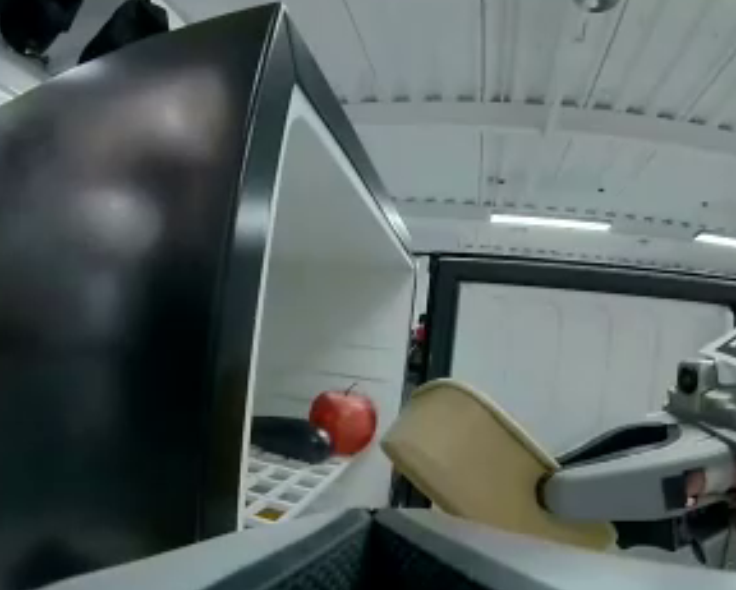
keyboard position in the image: Not in this picture.
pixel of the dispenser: Not in frame.
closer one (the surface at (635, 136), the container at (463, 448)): The container at (463, 448).
